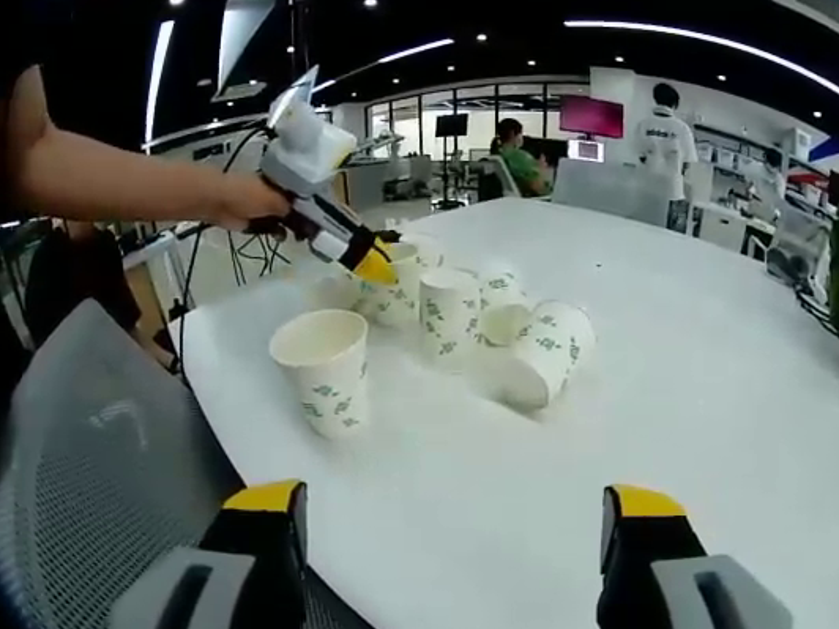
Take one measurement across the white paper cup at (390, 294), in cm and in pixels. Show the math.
True size: about 10.6 cm
Opposite edges: (386, 326), (399, 243)
Size in the image = sqrt((399 - 386)^2 + (326 - 243)^2) = 84 px
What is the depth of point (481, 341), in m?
0.358
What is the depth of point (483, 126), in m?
4.786
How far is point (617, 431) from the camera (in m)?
0.244
